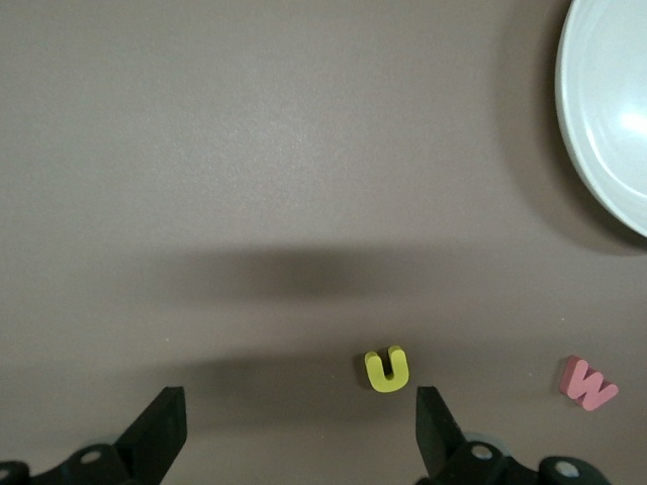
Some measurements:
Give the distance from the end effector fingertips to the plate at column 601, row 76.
The fingertips are 23.5 centimetres from the plate at column 601, row 76.
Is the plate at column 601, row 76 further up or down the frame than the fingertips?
The plate at column 601, row 76 is further up in the frame.
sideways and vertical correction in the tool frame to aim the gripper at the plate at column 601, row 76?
Aligning the claw with the plate at column 601, row 76 in the gripper's own frame takes 16.4 centimetres to the right and 15.3 centimetres up.
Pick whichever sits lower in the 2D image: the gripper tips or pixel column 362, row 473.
In the 2D image, pixel column 362, row 473 appears lower than the gripper tips.
